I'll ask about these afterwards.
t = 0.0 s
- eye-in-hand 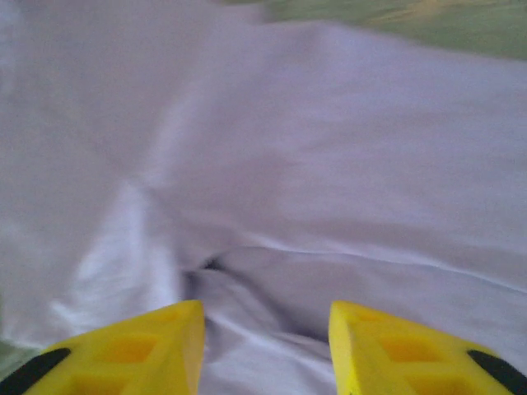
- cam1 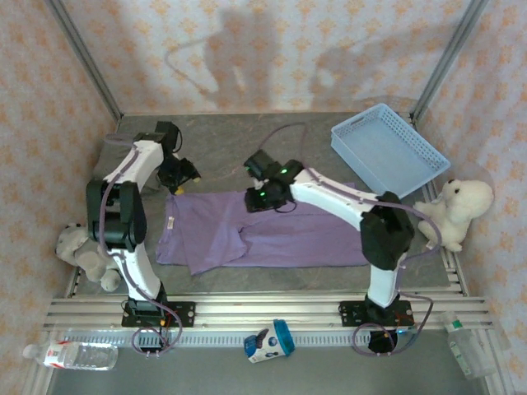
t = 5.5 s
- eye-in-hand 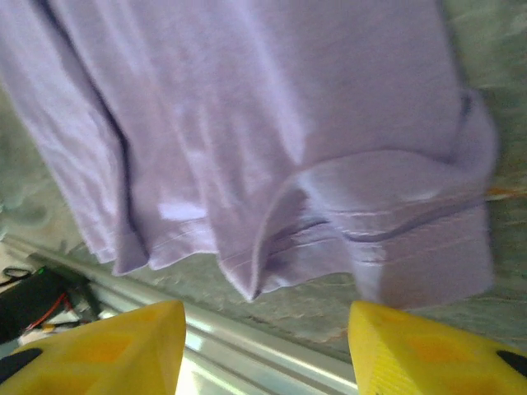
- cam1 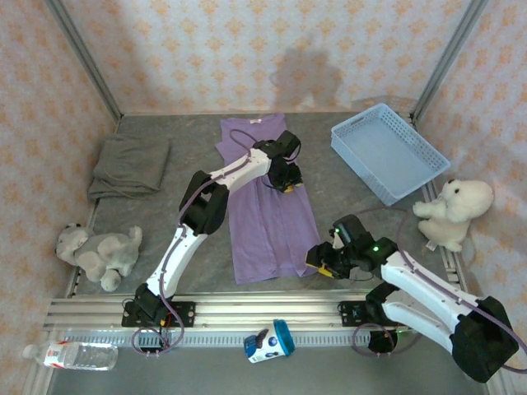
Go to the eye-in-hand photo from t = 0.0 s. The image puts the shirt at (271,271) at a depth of 0.197 meters.
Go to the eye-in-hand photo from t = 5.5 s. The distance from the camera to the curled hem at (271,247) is 0.134 meters.
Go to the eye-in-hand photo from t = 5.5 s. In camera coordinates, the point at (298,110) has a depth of 0.103 meters.
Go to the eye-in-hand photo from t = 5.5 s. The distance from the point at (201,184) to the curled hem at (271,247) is 0.048 meters.
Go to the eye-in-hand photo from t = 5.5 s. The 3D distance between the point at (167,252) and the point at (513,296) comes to 0.167 meters.
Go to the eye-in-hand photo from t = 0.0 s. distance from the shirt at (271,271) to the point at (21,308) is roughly 0.218 meters
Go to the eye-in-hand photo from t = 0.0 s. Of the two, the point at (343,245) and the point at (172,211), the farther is the point at (172,211).
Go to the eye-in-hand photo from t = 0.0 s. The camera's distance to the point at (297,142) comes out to 0.183 meters.
